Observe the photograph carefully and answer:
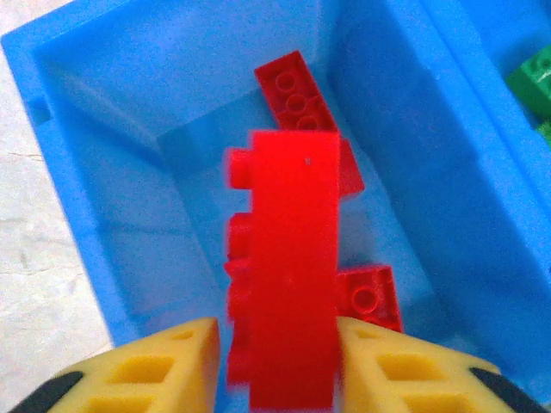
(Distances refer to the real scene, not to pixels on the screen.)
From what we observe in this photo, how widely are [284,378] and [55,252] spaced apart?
0.226 meters

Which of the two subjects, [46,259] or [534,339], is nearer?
[534,339]

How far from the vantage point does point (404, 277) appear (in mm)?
216

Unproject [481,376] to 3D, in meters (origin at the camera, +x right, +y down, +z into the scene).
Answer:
(0.038, 0.030, 0.060)

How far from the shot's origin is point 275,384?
0.252ft

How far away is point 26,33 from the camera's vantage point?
13.4 cm

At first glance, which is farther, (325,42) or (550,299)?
(325,42)

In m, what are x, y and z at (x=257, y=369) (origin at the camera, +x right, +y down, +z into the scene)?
(-0.003, 0.037, 0.077)

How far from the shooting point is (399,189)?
0.647 ft

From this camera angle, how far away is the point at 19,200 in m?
0.246

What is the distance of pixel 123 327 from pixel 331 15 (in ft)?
0.567

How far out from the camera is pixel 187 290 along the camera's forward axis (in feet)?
0.569

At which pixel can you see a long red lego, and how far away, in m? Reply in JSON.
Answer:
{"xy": [288, 259], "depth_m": 0.076}

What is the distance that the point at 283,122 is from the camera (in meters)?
0.211

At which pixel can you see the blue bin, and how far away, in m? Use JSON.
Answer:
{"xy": [85, 215], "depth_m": 0.123}

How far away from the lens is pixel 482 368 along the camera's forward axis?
0.063m

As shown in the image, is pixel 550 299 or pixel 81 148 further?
pixel 81 148

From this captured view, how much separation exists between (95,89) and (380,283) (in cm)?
17.5
